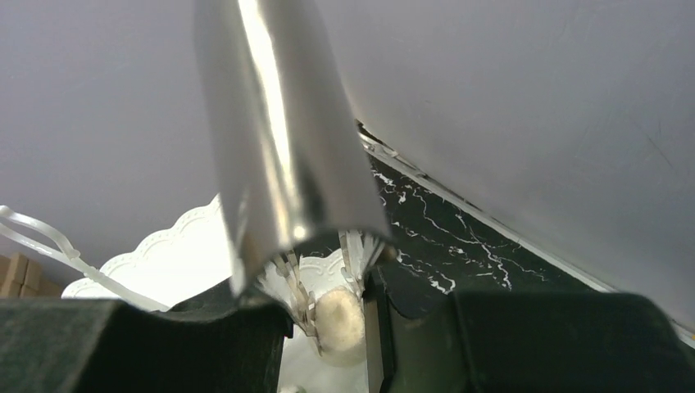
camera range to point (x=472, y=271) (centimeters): 44
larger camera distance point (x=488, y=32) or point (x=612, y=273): point (x=612, y=273)
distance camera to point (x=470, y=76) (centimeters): 34
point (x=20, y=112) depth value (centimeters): 46
